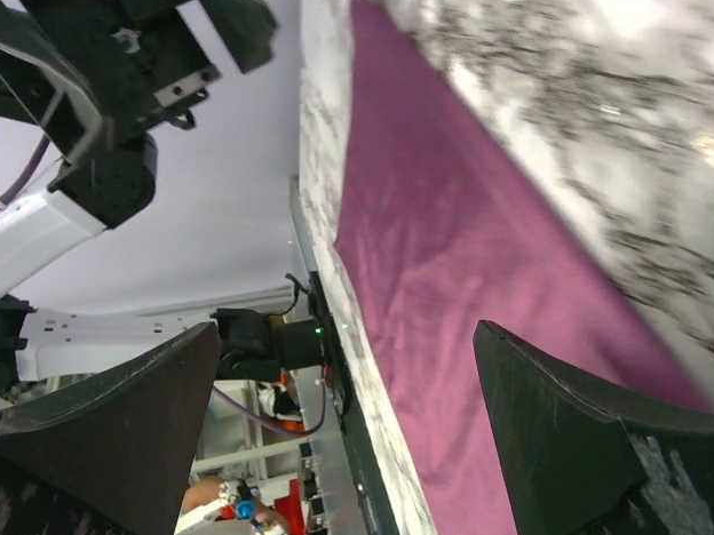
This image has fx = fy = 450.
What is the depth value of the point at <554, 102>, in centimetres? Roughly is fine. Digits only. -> 15
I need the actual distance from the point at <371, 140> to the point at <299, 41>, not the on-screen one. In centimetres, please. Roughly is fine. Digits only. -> 33
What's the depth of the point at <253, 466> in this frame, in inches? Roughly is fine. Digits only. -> 85
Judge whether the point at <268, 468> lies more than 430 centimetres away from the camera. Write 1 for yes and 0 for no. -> 0
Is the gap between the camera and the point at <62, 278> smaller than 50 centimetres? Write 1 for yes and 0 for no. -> 0
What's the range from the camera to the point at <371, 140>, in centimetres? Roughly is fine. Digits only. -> 33
